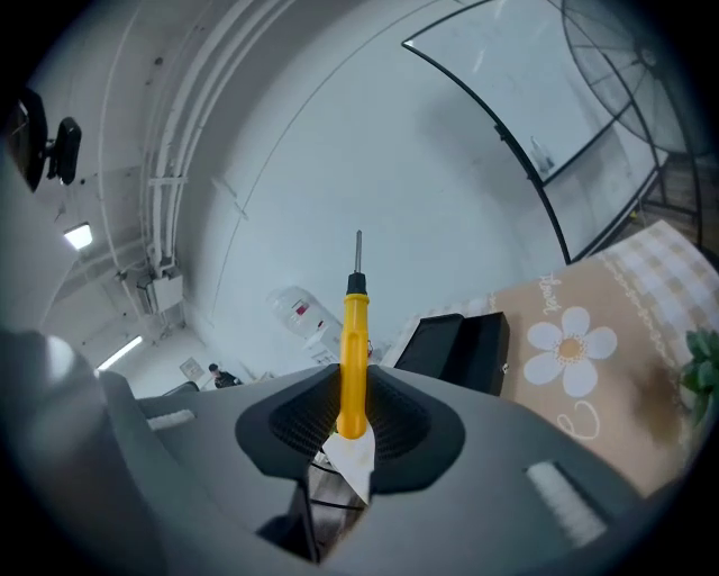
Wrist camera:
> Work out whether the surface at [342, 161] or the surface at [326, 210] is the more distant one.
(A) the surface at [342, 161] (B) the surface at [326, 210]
B
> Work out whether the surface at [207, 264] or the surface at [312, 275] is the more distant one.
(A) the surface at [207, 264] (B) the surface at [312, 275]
A
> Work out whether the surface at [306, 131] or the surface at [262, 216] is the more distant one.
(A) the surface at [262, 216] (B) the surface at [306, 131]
A
